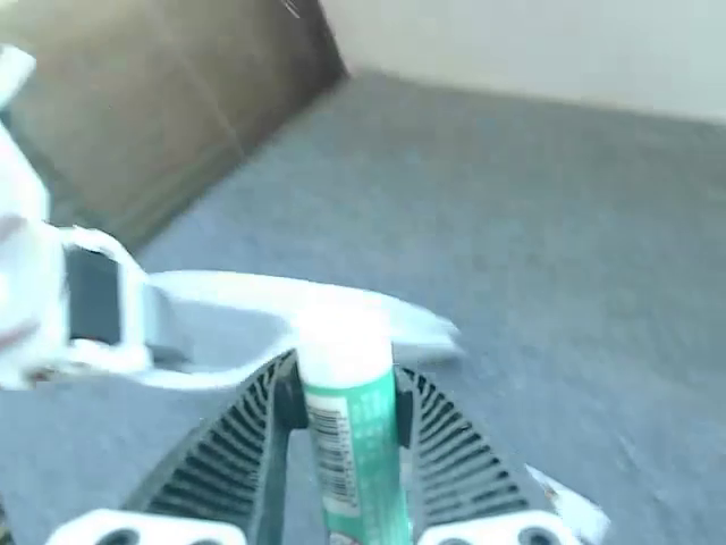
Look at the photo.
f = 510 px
Distance of the spot at pixel (x=382, y=133) from the lens? -> Estimated at 595 mm.
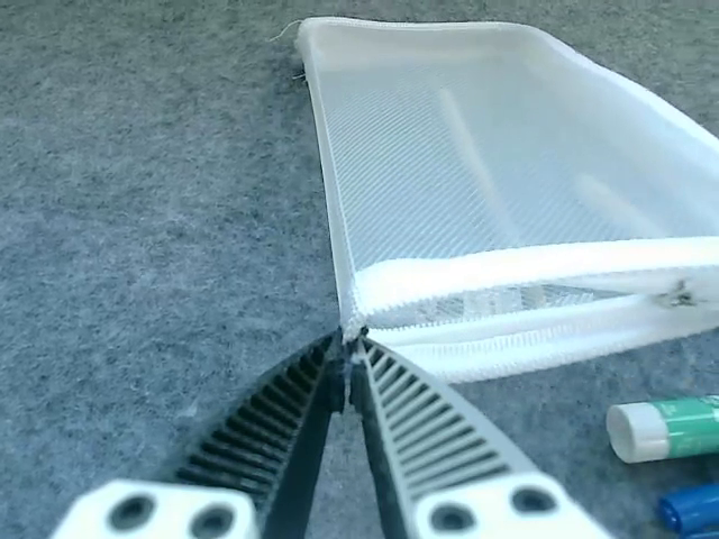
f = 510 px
Distance of the spot at pixel (x=67, y=277) from the lens? -> Estimated at 244 mm.
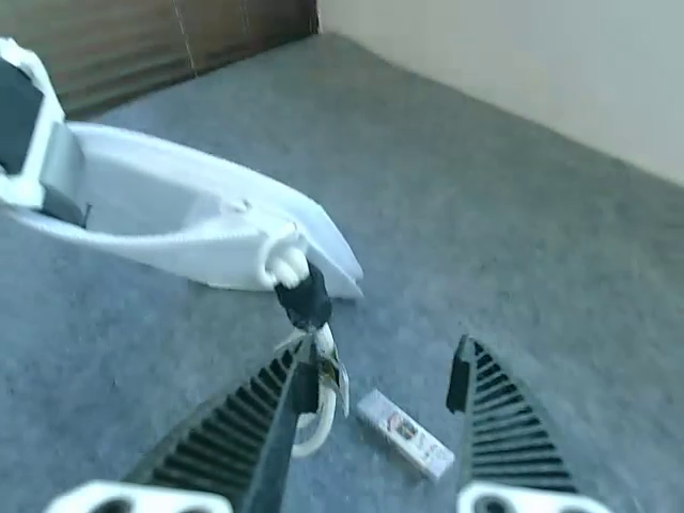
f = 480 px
Distance of the spot at pixel (x=18, y=292) from the lens? -> Estimated at 381 mm.
